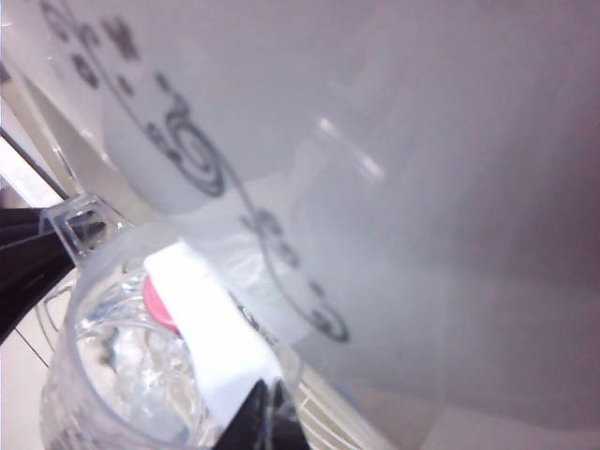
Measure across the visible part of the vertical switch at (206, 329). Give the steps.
Physical size ~ 4.1 cm
Edges: (156, 253), (249, 393)
Size in pixels = sqrt((249 - 156)**2 + (393 - 253)**2) = 168 px
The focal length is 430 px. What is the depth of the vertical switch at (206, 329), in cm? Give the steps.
Distance = focal length * physical size / size in pixels = 430 * 4.1 / 168 = 10.5 cm
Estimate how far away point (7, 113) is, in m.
0.280
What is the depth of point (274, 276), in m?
0.067
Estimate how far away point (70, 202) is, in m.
0.151
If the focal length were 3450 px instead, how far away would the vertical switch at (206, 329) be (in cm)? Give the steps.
Distance = focal length * physical size / size in pixels = 3450 * 4.1 / 168 = 84.2 cm
